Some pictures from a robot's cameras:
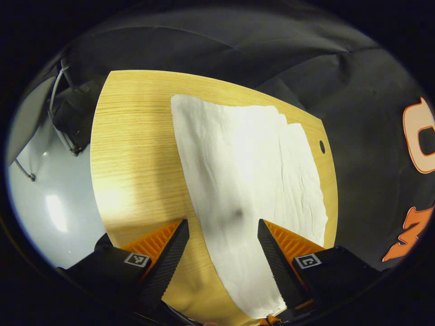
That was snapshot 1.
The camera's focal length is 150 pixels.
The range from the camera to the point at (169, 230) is 0.119 m.
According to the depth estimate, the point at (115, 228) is 0.115 m from the camera.
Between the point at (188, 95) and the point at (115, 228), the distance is 0.224 m.
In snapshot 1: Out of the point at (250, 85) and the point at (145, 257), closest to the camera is the point at (145, 257).
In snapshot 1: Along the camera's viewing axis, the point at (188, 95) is 0.196 m out.
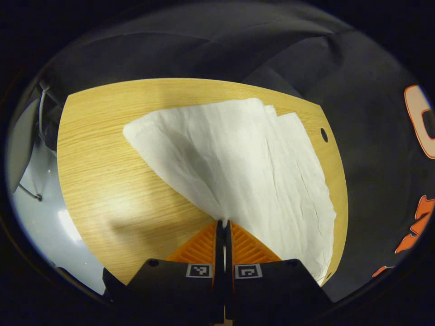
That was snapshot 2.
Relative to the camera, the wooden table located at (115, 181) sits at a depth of 0.121 m.
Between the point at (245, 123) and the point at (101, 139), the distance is 0.187 m.
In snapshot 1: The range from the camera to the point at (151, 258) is 0.070 m.
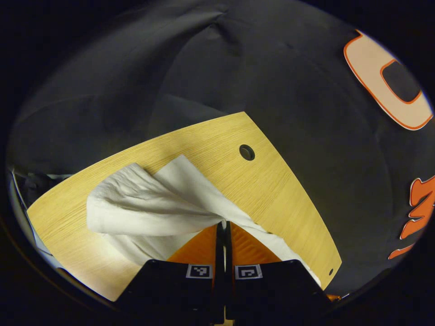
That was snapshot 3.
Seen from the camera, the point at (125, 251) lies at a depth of 0.166 m.
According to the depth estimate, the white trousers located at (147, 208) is 0.214 m from the camera.
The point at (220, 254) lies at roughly 0.082 m from the camera.
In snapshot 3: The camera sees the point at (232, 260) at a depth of 0.074 m.
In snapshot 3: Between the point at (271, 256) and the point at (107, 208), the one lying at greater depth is the point at (107, 208).
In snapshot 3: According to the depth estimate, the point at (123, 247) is 0.169 m from the camera.
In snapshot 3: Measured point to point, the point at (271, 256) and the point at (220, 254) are 0.036 m apart.
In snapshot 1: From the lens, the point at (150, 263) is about 0.063 m away.
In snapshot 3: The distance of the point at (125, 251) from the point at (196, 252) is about 0.197 m.
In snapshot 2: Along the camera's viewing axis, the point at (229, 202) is 0.157 m out.
